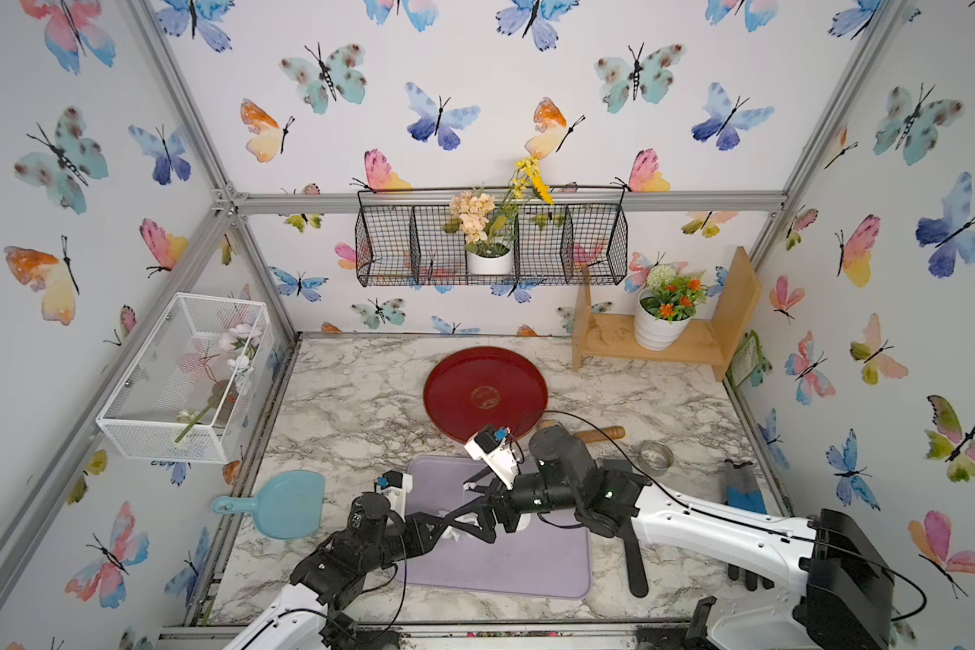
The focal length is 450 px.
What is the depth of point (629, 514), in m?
0.543
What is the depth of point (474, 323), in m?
1.234
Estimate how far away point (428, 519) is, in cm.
77.7
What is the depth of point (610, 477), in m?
0.617
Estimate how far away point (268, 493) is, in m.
0.935
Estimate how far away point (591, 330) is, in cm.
115.0
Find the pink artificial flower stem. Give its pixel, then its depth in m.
(241, 368), 0.720 m
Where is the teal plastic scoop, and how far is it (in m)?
(287, 504), 0.926 m
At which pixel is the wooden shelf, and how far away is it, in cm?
(612, 338), 113.0 cm
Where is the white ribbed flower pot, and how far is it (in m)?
(652, 333), 1.059 m
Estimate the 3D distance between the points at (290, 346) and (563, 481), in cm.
96.4
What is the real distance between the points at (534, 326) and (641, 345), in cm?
29.3
